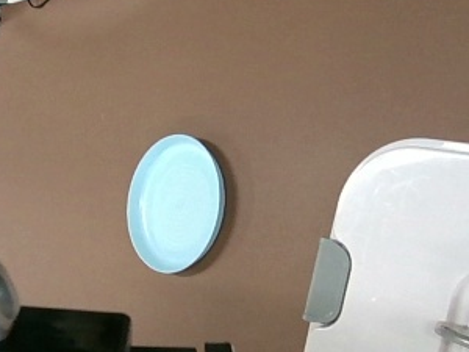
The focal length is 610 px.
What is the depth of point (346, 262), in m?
0.446
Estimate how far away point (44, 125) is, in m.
1.144
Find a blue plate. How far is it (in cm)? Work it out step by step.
Position in the image: (177, 183)
Edge pixels: (175, 135), (175, 271)
Span in pixels = 271 − 135 = 136 px
True span ≈ 18.2 cm
Distance from the camera = focal length × true span / span in pixels = 610 × 18.2 / 136 = 81.6 cm
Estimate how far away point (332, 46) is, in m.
0.678
